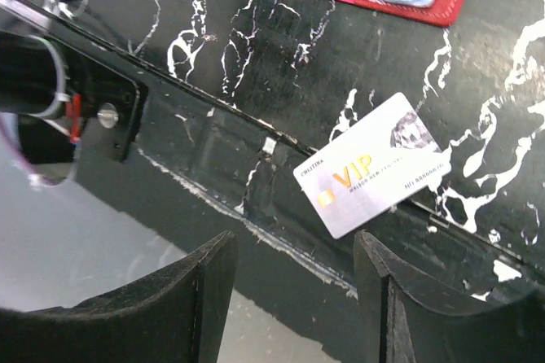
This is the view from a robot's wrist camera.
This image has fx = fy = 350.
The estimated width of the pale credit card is 5.3 centimetres.
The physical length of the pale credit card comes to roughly 8.5 centimetres.
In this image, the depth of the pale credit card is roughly 21.4 centimetres.
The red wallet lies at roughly 18.6 centimetres from the camera.
